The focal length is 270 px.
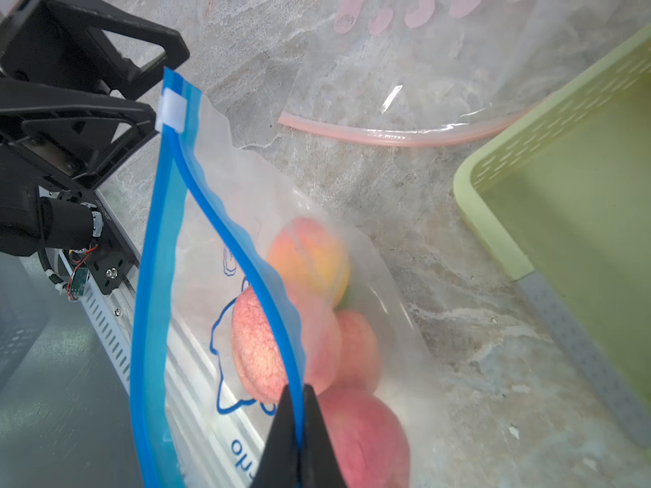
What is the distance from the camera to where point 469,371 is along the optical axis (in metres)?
0.232

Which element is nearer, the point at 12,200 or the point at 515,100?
the point at 515,100

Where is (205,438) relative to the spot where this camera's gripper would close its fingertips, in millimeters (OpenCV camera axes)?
(-128, 153, 202)

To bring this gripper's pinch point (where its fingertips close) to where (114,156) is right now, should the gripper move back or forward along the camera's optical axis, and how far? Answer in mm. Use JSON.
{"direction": "forward", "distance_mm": 64}

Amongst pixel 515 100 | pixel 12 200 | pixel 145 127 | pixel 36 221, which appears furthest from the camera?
pixel 36 221

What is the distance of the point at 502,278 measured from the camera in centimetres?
23.2

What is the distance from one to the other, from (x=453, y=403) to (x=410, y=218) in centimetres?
14.7

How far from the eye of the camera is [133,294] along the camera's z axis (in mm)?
348

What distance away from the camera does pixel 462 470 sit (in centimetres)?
22.8

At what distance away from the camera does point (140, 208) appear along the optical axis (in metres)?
0.360

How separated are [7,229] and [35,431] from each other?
0.326 m

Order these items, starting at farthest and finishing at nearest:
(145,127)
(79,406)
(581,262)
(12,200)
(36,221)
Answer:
(79,406) > (36,221) > (12,200) > (581,262) > (145,127)

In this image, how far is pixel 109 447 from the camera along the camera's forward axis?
33.6 centimetres

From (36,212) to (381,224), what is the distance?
395 millimetres

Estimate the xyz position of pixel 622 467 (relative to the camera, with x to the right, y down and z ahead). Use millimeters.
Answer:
(198, 140, 204)

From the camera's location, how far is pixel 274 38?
0.315 metres

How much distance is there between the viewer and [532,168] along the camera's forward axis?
0.228 m

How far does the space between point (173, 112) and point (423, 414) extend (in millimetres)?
268

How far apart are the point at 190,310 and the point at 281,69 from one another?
0.933 ft

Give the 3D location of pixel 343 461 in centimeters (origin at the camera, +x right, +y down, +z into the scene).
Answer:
(0.8, 9.9, 13.5)

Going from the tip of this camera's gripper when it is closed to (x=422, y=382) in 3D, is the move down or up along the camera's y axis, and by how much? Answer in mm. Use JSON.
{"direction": "down", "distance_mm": 59}

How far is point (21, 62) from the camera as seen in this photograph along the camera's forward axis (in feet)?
0.436

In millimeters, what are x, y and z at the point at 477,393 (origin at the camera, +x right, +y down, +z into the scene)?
(119, 111, 230)

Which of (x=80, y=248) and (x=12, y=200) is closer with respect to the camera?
(x=12, y=200)

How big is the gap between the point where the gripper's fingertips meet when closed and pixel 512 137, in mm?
175

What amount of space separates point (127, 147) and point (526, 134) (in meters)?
0.241

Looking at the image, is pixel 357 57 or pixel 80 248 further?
pixel 80 248
